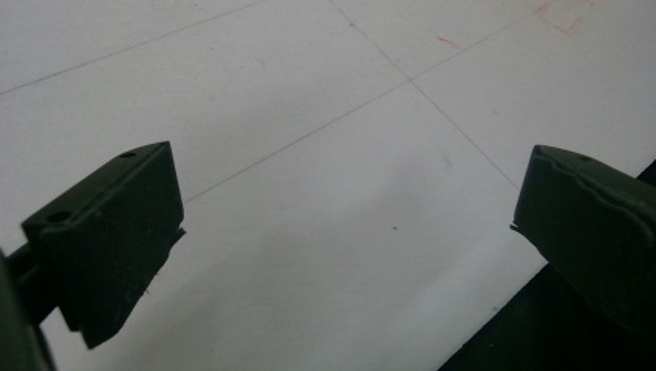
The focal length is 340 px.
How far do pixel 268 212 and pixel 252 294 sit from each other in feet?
0.10

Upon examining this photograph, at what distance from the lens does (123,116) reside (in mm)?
148

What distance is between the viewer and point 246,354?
0.363 ft

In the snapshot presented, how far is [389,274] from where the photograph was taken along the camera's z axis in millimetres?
128

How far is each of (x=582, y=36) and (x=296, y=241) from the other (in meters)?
0.22

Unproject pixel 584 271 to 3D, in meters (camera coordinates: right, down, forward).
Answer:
(0.053, 0.018, 0.068)

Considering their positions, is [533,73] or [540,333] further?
[533,73]

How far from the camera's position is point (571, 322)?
126mm

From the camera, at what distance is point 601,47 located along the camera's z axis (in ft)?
0.68

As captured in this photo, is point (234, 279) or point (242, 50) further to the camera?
point (242, 50)

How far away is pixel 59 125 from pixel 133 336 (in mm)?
96

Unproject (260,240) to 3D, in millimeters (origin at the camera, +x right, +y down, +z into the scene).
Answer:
(-25, 21, 129)

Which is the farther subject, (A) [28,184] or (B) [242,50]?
(B) [242,50]

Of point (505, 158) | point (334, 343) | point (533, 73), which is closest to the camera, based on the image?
point (334, 343)

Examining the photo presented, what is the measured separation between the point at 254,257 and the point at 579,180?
102 millimetres

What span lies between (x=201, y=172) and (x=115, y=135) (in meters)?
0.04

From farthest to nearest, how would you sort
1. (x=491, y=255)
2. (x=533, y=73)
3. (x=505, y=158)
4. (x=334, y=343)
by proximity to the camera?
(x=533, y=73), (x=505, y=158), (x=491, y=255), (x=334, y=343)

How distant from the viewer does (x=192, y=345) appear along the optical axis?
0.11 m

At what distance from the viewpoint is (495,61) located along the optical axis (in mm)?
191

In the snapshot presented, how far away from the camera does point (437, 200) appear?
145 mm

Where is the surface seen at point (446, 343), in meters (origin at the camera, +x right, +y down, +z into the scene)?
(0.043, 0.057, 0.119)

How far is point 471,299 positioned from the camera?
127 mm

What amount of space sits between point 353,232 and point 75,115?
5.16 inches
